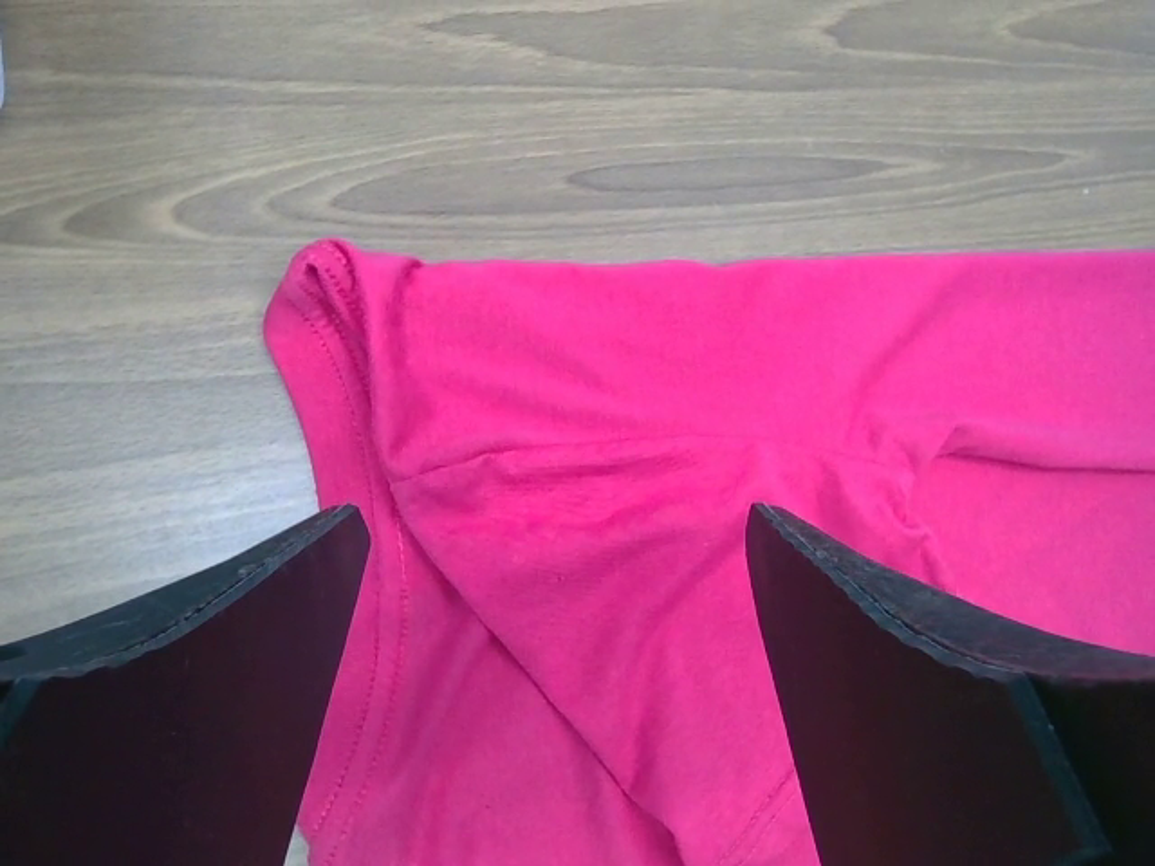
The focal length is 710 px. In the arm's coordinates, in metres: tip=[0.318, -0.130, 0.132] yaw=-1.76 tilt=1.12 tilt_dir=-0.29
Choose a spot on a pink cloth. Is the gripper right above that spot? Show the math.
Pink cloth: pixel (554, 437)
Going straight down, the gripper lands at: (505, 555)
Gap right in the image ≈ 0.018 m
Gap up in the image ≈ 0.045 m
Image right, in the arm's axes = (cos(yaw), sin(yaw)) = (cos(-1.76), sin(-1.76)) = (-0.188, -0.982)
Image up, in the arm's axes = (-sin(yaw), cos(yaw)) = (0.982, -0.188)
Move = gap right × image right + gap up × image up = 0.018 × (-0.188, -0.982) + 0.045 × (0.982, -0.188) = (0.041, -0.026) m
New position = tip + move = (0.318, -0.130) + (0.041, -0.026) = (0.359, -0.156) m
Distance to move = √(0.041² + (-0.026)²) = 0.049 m
Lined up (within 0.02 m)? 0.049 ≥ 0.02, so no
